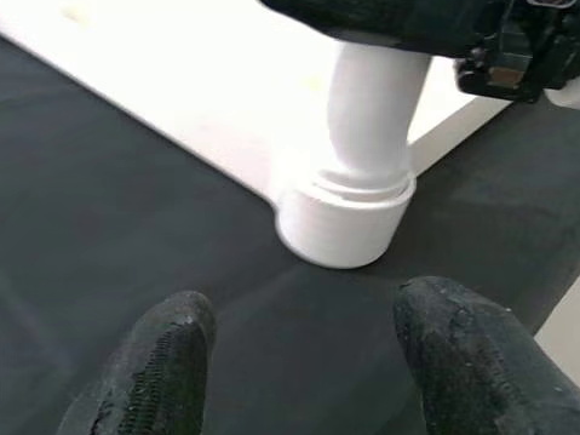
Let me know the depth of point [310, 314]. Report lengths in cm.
19.0 cm.
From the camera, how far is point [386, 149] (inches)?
7.5 in.
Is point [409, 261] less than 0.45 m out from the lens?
Yep.
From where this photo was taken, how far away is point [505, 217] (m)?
0.267 m.
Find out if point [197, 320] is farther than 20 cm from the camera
Nope.
